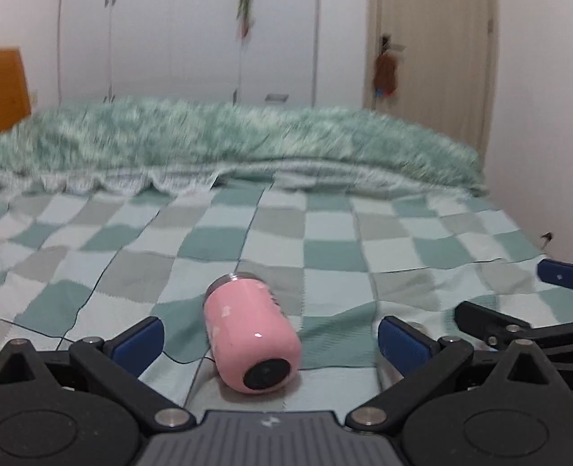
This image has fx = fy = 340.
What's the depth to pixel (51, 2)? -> I'd say 139.5 centimeters.
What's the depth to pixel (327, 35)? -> I'd say 167.3 centimeters.
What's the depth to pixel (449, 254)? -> I'd say 53.0 centimeters.
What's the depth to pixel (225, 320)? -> I'd say 29.8 centimeters.
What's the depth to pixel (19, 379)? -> I'd say 6.7 centimeters.
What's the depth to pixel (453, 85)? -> I'd say 176.9 centimeters.
